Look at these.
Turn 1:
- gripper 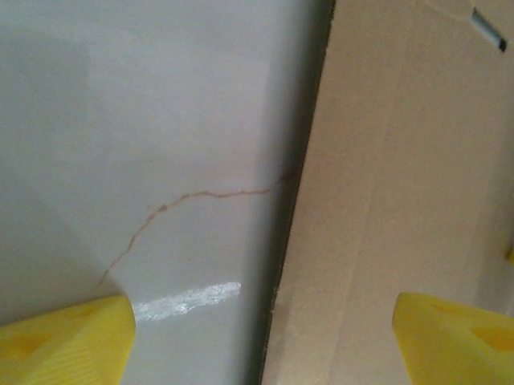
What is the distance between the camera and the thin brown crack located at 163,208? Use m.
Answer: Maybe 0.091 m.
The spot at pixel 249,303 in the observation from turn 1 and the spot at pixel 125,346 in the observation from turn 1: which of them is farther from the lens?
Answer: The spot at pixel 249,303 in the observation from turn 1 is farther.
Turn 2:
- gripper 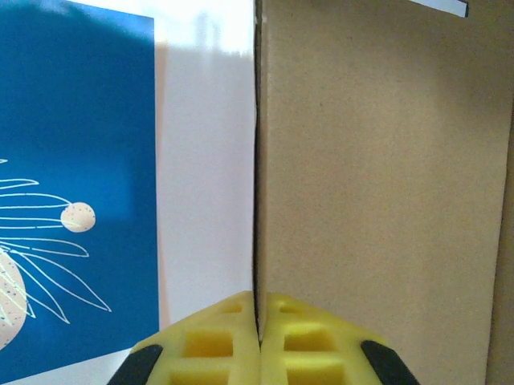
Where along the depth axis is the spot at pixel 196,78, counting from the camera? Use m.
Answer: About 0.392 m from the camera.
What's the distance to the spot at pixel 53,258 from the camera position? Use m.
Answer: It's 0.356 m away.
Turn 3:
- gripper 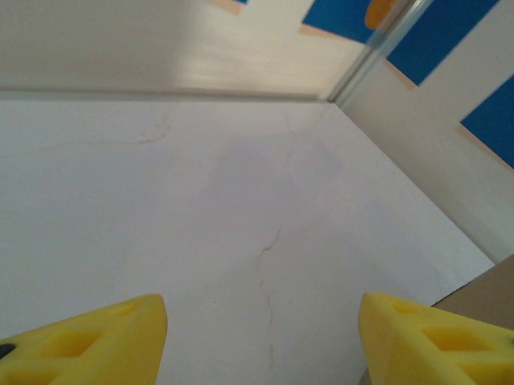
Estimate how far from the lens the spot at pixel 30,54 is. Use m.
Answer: Estimated at 0.299 m.
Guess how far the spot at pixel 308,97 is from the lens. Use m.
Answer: Looks like 0.693 m.
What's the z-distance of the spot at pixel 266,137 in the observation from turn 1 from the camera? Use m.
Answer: Depth: 0.106 m.
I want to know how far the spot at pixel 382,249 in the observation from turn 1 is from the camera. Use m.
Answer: It's roughly 0.168 m from the lens.
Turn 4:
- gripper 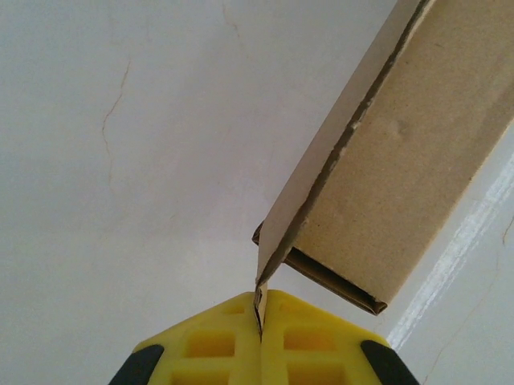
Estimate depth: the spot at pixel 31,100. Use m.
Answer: Around 0.318 m.
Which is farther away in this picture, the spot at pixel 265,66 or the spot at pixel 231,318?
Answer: The spot at pixel 265,66 is further.
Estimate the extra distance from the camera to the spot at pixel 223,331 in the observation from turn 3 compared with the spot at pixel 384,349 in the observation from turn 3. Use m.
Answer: 0.163 m more distance.
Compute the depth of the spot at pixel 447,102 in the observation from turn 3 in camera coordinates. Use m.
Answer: 0.628 m.
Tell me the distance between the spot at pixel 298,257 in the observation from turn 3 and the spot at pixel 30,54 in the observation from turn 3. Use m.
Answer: Roughly 0.331 m in a straight line.
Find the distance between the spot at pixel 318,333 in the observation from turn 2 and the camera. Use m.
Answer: About 0.071 m.
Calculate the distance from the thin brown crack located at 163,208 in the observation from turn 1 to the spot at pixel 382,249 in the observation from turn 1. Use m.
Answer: Looks like 0.124 m.
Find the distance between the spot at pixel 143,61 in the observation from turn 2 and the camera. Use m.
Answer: I'd estimate 0.360 m.
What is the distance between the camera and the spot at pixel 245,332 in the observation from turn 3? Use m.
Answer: The depth is 0.248 m.
